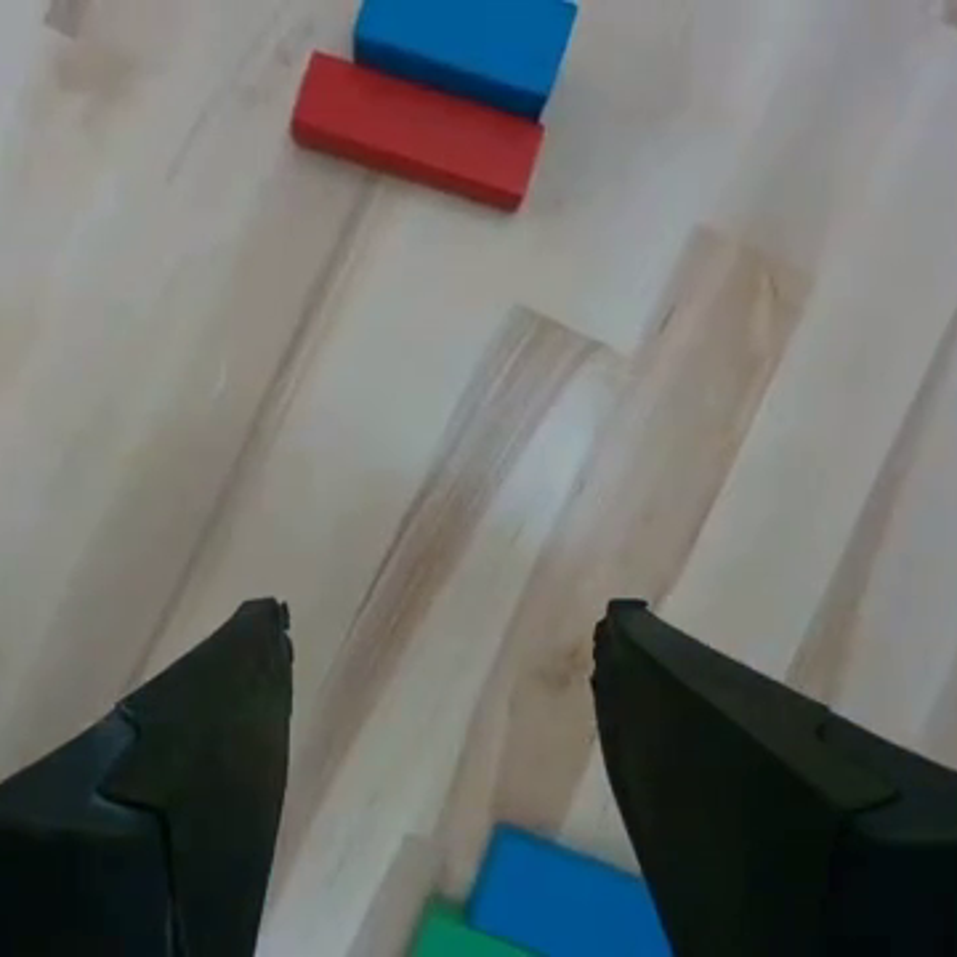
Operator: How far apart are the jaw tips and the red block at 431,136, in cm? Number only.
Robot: 19.6
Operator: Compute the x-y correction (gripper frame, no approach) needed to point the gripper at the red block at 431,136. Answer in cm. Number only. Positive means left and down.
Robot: -0.9, -6.6
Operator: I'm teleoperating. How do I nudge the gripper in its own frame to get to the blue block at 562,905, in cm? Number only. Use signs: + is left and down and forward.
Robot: -4.8, 15.1, 10.3
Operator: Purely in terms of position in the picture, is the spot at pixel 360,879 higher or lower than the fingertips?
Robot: Lower
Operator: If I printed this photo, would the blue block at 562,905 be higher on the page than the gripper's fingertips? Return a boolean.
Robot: False
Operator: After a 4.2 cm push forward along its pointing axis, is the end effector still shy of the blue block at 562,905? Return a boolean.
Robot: True
